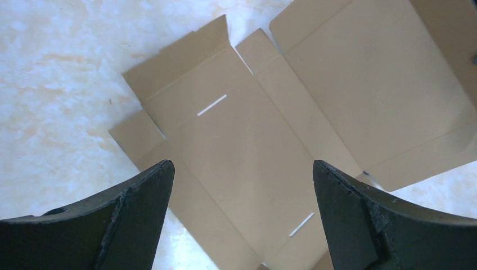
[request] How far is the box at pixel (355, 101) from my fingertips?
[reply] 0.318 m.
